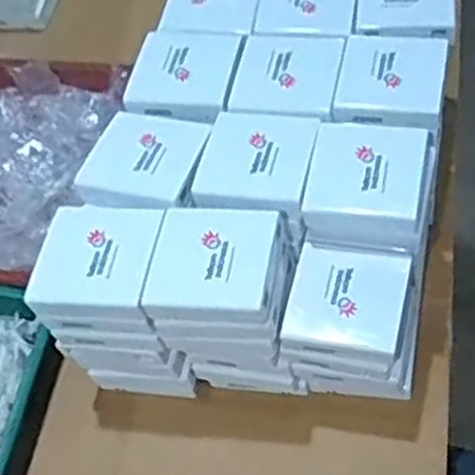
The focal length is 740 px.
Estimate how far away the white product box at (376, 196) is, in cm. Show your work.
Endpoints: (304, 187), (433, 187)
True size: about 9.8 cm
Apparent size = 433 - 304 = 129 px
Depth = focal length * true size / apparent size = 740 * 9.8 / 129 = 56.2 cm
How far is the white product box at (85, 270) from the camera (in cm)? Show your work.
Endpoints: (26, 304), (161, 211)
True size: about 12.1 cm
Apparent size = sqrt((161 - 26)^2 + (304 - 211)^2) = 164 px
Depth = focal length * true size / apparent size = 740 * 12.1 / 164 = 54.6 cm
